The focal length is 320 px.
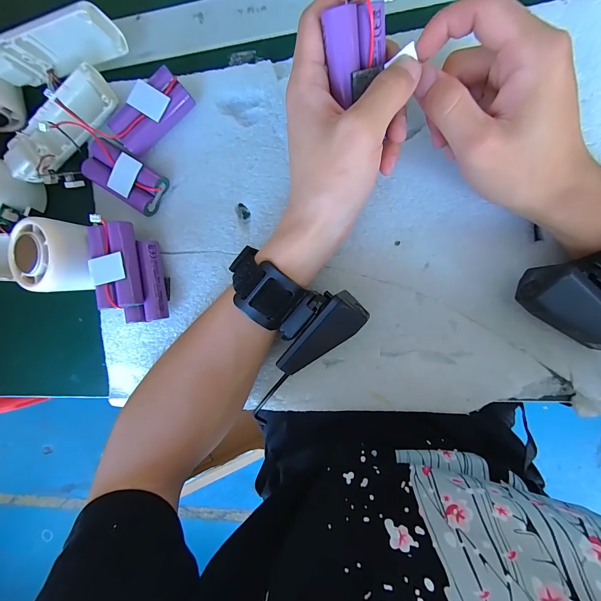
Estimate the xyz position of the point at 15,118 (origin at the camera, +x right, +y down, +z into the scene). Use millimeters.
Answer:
(-257, -164, 285)

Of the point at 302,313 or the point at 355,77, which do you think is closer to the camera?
the point at 355,77

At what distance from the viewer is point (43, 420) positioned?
1.277 metres

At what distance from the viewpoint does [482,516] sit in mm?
201

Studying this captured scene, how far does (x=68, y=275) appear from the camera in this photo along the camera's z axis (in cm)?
23.7

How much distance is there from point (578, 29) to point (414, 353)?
0.801 ft

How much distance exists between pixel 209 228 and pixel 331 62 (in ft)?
0.486

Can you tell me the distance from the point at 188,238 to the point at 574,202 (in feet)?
0.863

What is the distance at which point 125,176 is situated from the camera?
254mm

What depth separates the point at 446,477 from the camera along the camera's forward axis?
0.767ft

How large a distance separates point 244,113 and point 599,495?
4.320 feet

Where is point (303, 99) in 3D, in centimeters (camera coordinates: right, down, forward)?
(0.2, -10.7, 16.9)

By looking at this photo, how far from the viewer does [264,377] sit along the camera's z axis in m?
0.263

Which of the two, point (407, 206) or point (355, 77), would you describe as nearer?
point (355, 77)

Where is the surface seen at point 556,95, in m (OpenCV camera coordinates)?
(0.124, -0.100, 0.154)

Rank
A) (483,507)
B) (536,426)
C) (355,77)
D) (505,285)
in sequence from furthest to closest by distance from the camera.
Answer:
1. (536,426)
2. (505,285)
3. (483,507)
4. (355,77)

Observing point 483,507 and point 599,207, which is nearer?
point 599,207

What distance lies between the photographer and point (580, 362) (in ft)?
0.737

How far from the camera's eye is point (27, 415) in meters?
1.212

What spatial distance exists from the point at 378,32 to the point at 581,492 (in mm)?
1279

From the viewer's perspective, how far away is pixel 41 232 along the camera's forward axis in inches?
9.21

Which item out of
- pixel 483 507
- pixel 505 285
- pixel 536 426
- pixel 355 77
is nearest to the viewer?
pixel 355 77

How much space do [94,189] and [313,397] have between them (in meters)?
0.264
